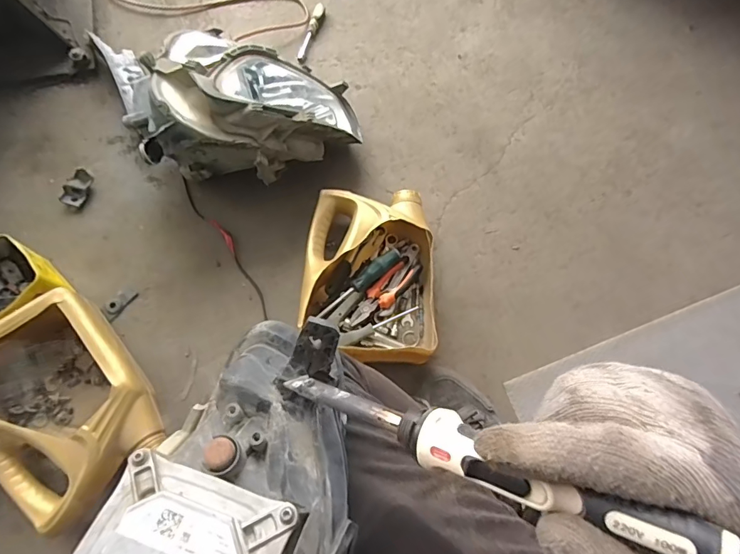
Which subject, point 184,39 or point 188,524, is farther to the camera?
point 184,39

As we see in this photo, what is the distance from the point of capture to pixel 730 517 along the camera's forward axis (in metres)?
0.157

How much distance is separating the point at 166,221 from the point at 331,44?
0.524 meters

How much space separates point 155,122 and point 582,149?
78.6cm

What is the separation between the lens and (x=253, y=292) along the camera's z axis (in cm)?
76.5

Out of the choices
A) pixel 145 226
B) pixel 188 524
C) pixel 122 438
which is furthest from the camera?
pixel 145 226

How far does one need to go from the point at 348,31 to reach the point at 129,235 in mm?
637

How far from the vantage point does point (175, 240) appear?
790 millimetres

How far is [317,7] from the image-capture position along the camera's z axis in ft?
3.235

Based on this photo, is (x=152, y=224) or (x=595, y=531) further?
(x=152, y=224)

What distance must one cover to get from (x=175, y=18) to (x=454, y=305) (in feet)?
2.878

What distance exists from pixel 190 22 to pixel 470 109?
0.648 metres

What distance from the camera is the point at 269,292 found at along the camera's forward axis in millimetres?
766

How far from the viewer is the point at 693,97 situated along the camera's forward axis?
3.133ft

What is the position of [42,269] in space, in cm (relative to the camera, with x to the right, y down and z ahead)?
(-50.4, -1.2, 68.3)

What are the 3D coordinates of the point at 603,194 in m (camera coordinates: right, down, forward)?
(0.453, -0.160, 0.860)

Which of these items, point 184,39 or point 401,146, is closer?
point 184,39

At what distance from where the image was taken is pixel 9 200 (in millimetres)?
794

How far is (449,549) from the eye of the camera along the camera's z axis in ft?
0.966

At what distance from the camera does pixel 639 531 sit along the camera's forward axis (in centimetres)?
16.0

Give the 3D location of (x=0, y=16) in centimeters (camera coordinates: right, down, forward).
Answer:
(-70.2, -49.5, 84.3)

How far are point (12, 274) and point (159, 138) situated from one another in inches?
13.44

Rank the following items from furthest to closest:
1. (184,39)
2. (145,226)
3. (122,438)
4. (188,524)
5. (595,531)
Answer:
(145,226) → (184,39) → (122,438) → (188,524) → (595,531)
